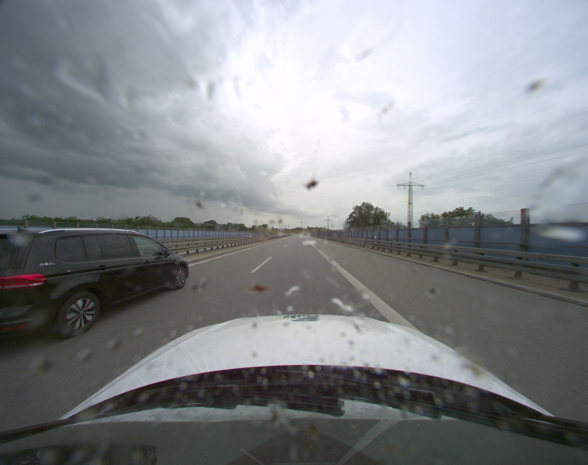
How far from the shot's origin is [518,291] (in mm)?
5437

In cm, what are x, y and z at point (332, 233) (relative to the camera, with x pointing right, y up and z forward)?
(832, -48, 5344)

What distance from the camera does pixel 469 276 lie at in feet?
24.4

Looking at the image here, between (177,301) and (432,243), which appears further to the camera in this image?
(432,243)

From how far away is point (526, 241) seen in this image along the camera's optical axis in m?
7.54

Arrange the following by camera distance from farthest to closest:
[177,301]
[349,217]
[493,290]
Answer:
[349,217] > [493,290] > [177,301]

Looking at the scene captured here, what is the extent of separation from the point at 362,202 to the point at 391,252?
32.8 m

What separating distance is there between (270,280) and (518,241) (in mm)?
8905

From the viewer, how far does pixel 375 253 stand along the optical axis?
15938 millimetres

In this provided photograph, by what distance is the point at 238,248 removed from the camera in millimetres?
22151

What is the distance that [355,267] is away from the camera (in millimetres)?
9647

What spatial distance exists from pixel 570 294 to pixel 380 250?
42.7 ft

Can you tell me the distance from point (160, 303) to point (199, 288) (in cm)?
142

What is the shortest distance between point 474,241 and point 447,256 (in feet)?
4.91

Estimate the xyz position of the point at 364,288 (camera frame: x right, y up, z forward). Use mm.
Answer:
(1793, -1532, 5938)

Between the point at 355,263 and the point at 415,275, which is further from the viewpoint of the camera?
the point at 355,263

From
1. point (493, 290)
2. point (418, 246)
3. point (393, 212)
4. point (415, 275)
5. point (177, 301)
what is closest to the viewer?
point (177, 301)

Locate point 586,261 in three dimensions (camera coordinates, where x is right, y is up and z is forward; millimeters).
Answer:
(6586, -691, 5022)

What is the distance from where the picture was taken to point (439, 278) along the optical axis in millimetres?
7207

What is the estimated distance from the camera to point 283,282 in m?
6.91

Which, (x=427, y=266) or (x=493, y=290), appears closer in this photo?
(x=493, y=290)

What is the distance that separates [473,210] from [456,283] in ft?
305

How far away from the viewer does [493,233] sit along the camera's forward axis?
8.90m
